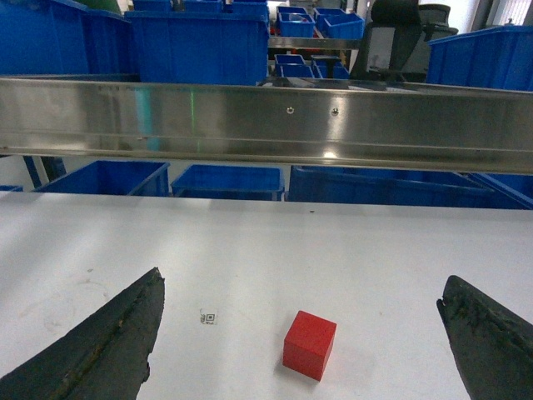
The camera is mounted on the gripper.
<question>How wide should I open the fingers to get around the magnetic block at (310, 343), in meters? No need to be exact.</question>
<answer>Around 0.04 meters.</answer>
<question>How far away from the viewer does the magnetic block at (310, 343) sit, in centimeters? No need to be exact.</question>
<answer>Around 27 centimeters.</answer>
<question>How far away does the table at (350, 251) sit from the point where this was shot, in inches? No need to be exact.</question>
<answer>Around 17 inches.</answer>
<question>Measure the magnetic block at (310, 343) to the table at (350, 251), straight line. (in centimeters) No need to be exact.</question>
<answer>Around 19 centimeters.</answer>
